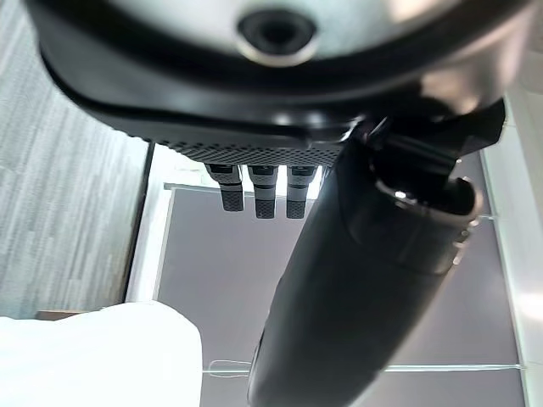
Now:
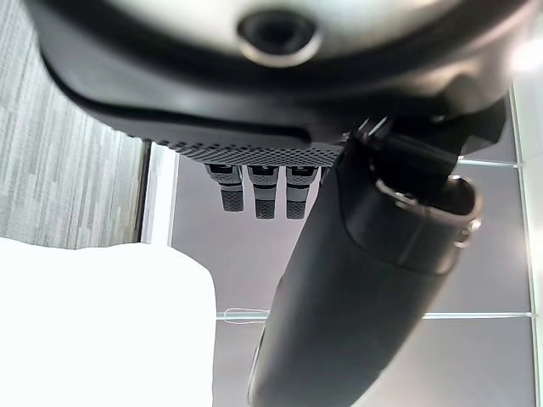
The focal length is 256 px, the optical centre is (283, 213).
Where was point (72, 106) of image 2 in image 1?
[76, 164]
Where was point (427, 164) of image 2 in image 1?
on the gripper
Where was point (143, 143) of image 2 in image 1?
[139, 191]
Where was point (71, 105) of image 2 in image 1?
[76, 163]
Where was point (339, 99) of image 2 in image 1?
on the gripper
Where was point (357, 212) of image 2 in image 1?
on the gripper
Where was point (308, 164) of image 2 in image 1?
on the gripper
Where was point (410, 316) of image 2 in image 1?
on the gripper
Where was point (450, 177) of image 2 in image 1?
on the gripper
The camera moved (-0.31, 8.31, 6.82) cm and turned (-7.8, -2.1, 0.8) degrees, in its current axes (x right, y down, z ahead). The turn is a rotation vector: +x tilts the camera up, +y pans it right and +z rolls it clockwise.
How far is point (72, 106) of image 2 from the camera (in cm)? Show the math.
Match in image 1: (76, 164)
Lens distortion: small
With the camera's turn undone = (76, 164) rotated by (7.8, 2.1, -0.8) degrees = (83, 132)
Disparity in y = 132 - 106 = 26 px
Pixels from centre = 132 - 213 = -81 px
Depth = (focal length * move down - pixels from centre * move ahead) / disparity = (256 * 8.31 - (-81) * 6.82) / 26 = (2127.36 - (-552.42)) / 26 = 2679.78 / 26 = 103.1 cm
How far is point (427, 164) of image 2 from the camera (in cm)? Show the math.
Match in image 1: it moves with the camera, so can't triangulate
Depth by eye ~ 6.1 cm
